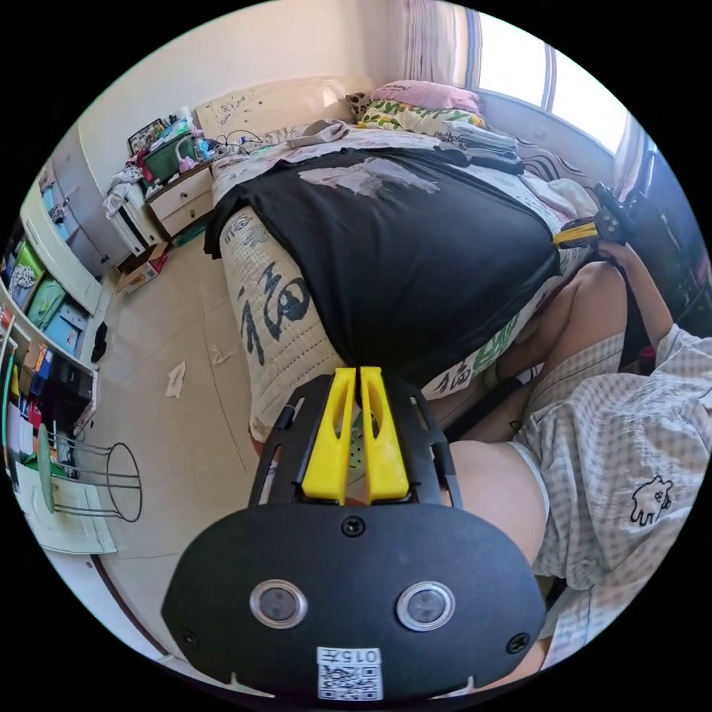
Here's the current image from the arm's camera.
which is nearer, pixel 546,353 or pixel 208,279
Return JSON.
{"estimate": "pixel 546,353"}
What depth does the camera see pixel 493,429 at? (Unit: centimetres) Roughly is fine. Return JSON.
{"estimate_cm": 46}
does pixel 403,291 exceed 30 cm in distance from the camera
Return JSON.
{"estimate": false}
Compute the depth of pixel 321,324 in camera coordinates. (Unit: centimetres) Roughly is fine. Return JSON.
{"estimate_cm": 17}
